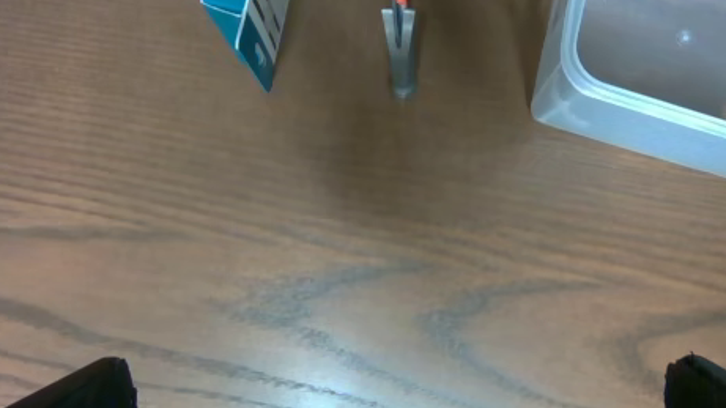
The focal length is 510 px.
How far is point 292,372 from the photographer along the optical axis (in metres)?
0.298

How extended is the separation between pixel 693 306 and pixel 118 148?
356 mm

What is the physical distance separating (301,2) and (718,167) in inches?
10.57

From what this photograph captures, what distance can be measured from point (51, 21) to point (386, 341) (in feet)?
0.908

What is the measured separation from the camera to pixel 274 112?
12.30 inches

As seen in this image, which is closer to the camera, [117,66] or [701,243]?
[701,243]

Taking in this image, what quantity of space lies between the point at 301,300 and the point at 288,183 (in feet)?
0.225

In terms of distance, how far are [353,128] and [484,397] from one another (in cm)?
17.6

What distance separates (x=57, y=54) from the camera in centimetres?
32.2

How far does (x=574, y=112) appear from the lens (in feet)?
0.845

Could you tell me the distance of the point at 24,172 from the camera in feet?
1.037

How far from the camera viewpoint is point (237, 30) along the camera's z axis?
244mm

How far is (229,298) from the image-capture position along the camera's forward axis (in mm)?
304

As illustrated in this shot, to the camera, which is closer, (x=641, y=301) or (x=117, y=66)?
(x=641, y=301)

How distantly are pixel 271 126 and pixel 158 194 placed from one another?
76 mm

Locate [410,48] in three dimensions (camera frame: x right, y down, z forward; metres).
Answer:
(0.025, -0.080, 0.260)

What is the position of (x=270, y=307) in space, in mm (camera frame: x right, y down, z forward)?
(-53, 60, 302)

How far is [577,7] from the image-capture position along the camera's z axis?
0.213m

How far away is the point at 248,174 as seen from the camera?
310 millimetres

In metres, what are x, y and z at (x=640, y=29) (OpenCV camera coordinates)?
(0.175, -0.111, 0.306)
